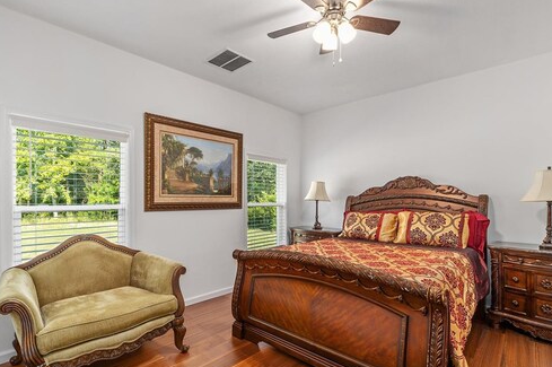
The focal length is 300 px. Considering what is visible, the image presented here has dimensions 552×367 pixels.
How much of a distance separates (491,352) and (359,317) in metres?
1.50

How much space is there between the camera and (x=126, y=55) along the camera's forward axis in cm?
312

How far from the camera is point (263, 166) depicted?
4.73 m

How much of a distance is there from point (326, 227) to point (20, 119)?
3.99 m

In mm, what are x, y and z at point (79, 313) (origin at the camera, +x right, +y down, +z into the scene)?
(-1332, 881, 1978)

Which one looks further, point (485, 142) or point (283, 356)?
point (485, 142)

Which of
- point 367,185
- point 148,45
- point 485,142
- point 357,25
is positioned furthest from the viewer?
point 367,185

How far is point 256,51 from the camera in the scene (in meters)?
3.13

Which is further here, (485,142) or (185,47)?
(485,142)

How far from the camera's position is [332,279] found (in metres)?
2.15

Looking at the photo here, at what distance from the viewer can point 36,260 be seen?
7.65 ft

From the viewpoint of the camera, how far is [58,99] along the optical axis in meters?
2.65

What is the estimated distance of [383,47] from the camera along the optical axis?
3.08 meters

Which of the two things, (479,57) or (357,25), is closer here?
(357,25)

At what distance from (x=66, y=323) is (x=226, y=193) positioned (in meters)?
2.40

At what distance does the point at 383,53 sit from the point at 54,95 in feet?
10.2

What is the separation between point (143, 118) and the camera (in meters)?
3.23

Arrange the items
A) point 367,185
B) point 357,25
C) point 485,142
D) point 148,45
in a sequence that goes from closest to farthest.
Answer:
point 357,25, point 148,45, point 485,142, point 367,185

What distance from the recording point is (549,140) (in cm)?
328

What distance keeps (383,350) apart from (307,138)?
3.86m

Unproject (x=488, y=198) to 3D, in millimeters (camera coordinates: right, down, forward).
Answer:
(2383, 175, 3512)

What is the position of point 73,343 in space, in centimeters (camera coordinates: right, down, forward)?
(-129, 102, 185)

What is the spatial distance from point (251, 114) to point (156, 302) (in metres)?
2.92
